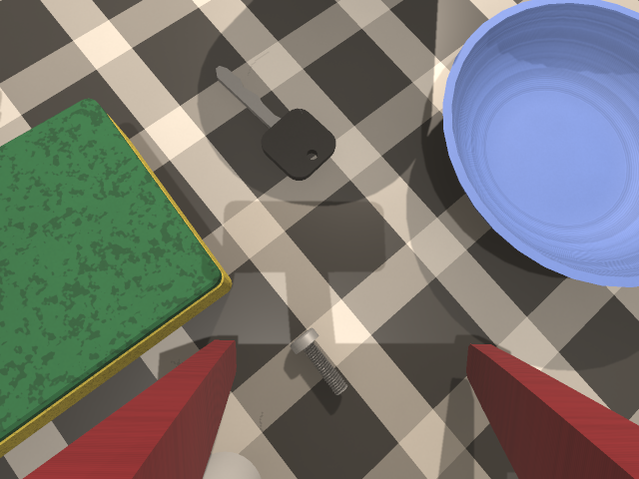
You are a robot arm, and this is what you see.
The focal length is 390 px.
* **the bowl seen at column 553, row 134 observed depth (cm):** 15
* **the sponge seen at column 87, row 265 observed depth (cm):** 11
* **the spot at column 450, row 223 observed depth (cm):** 14
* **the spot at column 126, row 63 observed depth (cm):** 15
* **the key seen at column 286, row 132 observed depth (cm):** 14
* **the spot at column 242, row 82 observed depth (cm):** 15
